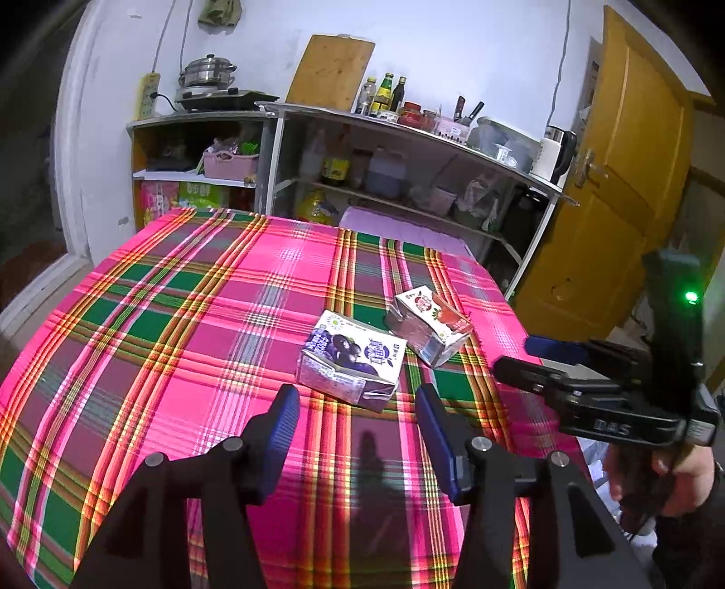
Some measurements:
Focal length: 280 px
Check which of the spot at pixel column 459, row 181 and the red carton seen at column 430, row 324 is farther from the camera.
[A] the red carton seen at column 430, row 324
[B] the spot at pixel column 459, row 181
B

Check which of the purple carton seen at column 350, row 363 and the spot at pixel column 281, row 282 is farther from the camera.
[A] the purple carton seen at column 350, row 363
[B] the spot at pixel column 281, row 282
B

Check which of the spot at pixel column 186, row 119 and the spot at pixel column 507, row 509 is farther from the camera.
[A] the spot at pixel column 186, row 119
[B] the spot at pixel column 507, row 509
A

